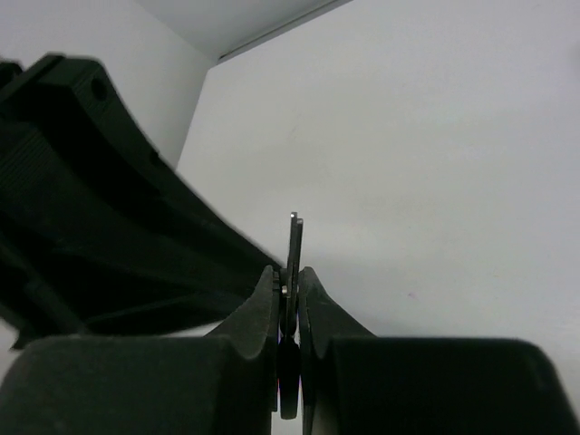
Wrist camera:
What's the depth to pixel 432,200? Measure in cm.
Answer: Looks like 35.9 centimetres.
Determine the distance from pixel 531,151 to pixel 550,282. Measure in cm.
Answer: Roughly 11.5 centimetres in a straight line.
What is the direct line distance between pixel 343,37 and pixel 432,200? Measure in cm.
Answer: ~31.5 centimetres
Which sits in front relative to the camera, pixel 531,151 or pixel 343,37?
Answer: It looks like pixel 531,151 is nearer.
